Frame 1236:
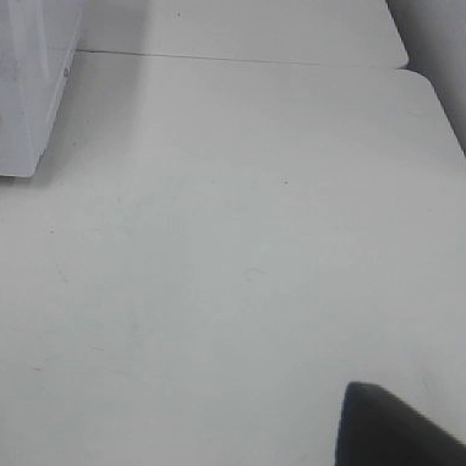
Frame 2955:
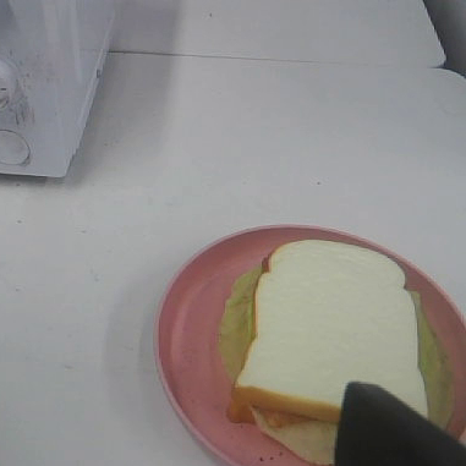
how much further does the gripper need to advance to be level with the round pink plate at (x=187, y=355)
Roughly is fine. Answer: 269 mm
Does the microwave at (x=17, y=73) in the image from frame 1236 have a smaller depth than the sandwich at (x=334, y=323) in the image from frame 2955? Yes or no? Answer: no
